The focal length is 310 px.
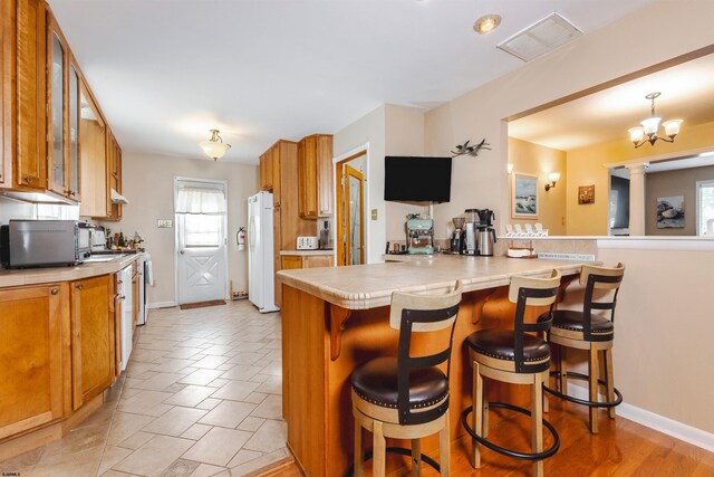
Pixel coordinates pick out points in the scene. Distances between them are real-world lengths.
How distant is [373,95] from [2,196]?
3115mm

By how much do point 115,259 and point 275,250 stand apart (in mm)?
2458

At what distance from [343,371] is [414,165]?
243cm

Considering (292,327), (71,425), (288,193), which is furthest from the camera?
(288,193)

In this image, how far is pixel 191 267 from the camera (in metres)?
5.68

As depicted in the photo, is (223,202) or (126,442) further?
(223,202)

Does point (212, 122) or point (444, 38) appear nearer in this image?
point (444, 38)

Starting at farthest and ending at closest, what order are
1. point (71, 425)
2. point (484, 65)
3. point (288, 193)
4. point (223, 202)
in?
point (223, 202) → point (288, 193) → point (484, 65) → point (71, 425)

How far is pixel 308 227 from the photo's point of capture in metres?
5.08

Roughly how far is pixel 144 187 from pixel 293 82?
398 cm

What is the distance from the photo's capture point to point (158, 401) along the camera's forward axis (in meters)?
2.27

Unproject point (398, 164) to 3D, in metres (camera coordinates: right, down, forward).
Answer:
(0.45, -0.78, 3.28)

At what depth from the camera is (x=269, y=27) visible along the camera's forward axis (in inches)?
84.0

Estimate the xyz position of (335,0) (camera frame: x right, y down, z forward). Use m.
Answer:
(-0.13, -1.46, 1.89)

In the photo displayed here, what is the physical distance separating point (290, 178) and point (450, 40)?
3.12 metres

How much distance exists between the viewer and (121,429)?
193 centimetres

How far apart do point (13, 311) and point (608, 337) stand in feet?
11.1

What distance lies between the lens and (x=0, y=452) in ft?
5.41

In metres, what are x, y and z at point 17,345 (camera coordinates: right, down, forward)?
(-1.85, 0.58, 1.67)

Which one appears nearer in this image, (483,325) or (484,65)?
(483,325)

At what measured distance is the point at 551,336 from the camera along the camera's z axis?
197cm

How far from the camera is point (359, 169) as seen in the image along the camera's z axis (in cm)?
520

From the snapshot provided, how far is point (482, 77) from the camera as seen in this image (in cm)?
285
